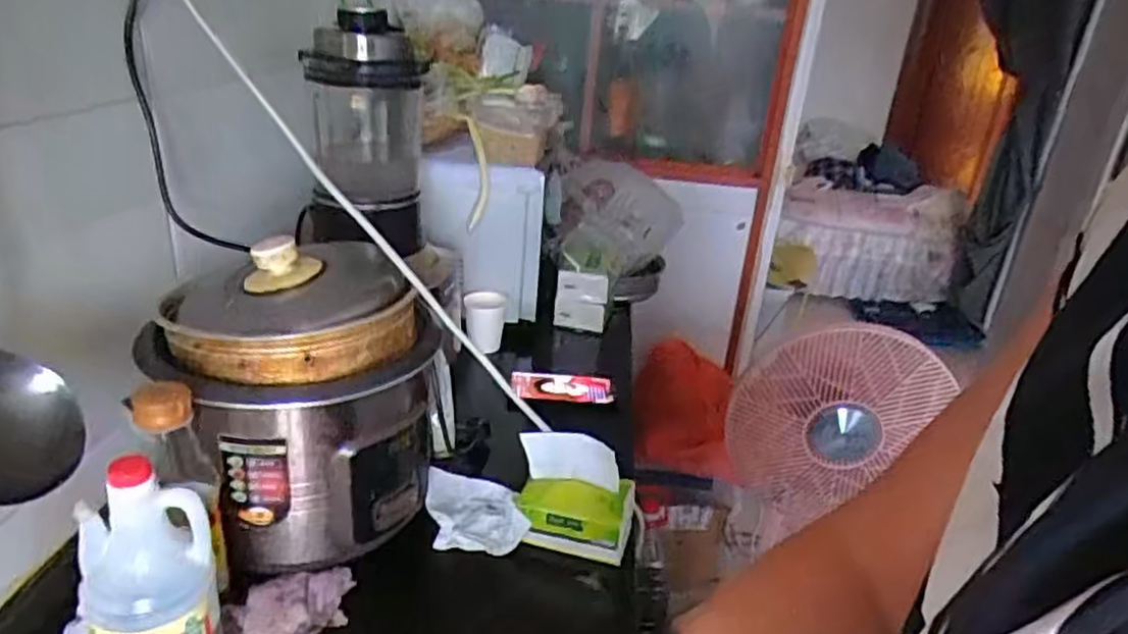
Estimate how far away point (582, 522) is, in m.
0.757
